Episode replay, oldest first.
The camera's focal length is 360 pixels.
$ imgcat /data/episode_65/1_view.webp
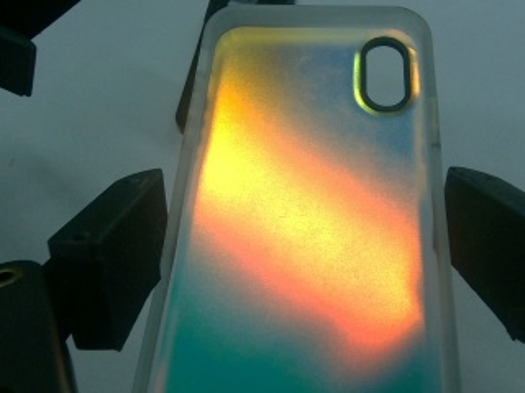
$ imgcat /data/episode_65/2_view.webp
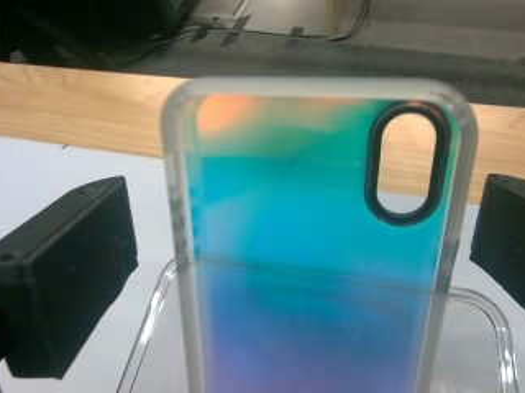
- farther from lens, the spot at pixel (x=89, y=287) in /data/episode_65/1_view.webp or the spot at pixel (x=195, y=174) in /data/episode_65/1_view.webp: The spot at pixel (x=195, y=174) in /data/episode_65/1_view.webp.
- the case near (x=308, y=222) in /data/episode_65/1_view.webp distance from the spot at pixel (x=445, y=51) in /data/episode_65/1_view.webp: 0.204 m.
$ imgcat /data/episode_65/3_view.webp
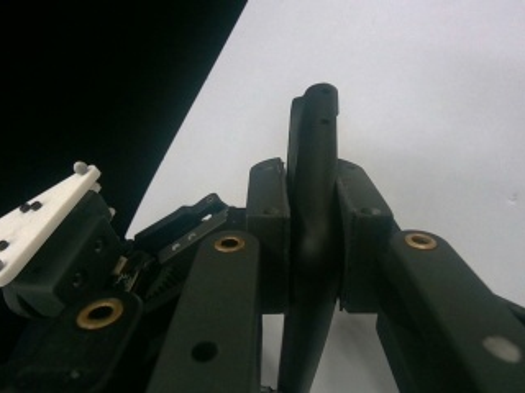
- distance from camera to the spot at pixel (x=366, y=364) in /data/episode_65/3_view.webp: 0.217 m.
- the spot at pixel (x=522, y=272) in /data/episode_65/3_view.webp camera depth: 0.174 m.
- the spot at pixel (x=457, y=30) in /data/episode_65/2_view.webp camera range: 1.342 m.
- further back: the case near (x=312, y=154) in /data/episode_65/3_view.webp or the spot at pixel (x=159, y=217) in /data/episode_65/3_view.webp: The spot at pixel (x=159, y=217) in /data/episode_65/3_view.webp.
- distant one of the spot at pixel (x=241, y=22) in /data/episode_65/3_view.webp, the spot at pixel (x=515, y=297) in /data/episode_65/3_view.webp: The spot at pixel (x=241, y=22) in /data/episode_65/3_view.webp.
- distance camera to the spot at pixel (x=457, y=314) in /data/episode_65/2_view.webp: 0.163 m.
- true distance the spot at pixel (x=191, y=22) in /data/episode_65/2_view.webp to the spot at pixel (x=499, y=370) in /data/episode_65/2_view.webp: 1.728 m.
